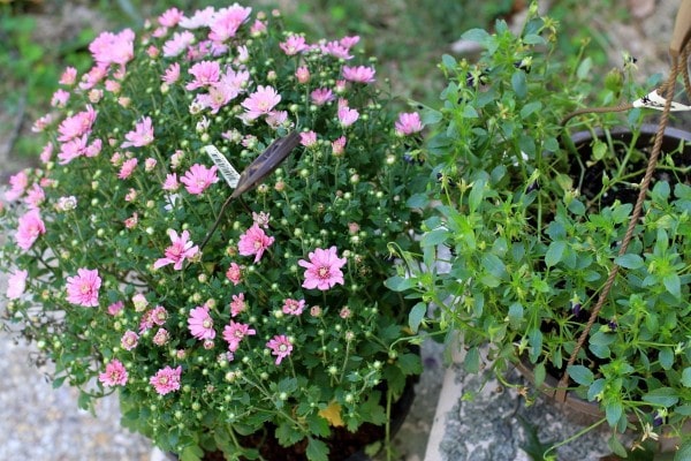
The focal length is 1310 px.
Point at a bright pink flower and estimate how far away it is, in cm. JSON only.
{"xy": [323, 269], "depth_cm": 122.8}
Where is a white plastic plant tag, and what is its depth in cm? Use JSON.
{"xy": [222, 165], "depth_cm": 123.1}
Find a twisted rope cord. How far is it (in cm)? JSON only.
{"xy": [638, 203], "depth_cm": 112.2}
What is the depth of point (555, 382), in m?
1.252
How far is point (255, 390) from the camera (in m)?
1.260
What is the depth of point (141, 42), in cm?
147.9
